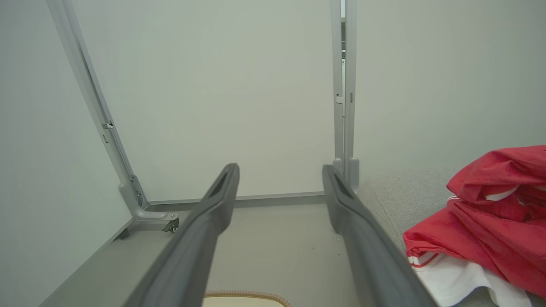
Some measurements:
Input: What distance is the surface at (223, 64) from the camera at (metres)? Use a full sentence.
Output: The camera is separated from the surface at (223, 64) by 0.782 metres.
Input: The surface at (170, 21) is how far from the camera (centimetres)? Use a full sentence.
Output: Seen from the camera, the surface at (170, 21) lies at a depth of 73.9 centimetres.
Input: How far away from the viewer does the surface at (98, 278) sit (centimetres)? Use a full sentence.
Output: Seen from the camera, the surface at (98, 278) lies at a depth of 74.1 centimetres.
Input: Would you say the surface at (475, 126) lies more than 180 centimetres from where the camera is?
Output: no
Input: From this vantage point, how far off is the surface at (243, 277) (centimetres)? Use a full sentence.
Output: The camera sees the surface at (243, 277) at a depth of 67.6 centimetres.
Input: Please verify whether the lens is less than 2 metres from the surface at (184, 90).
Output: yes
